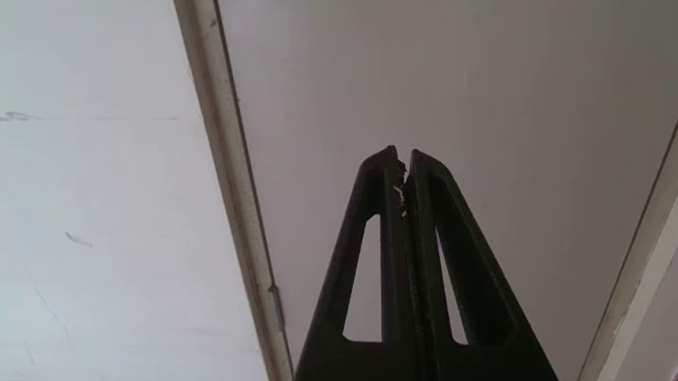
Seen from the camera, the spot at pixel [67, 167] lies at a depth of 0.728 m.
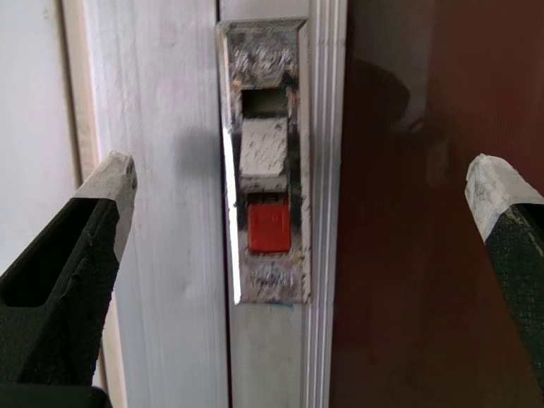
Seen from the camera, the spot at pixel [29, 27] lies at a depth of 0.331 m.
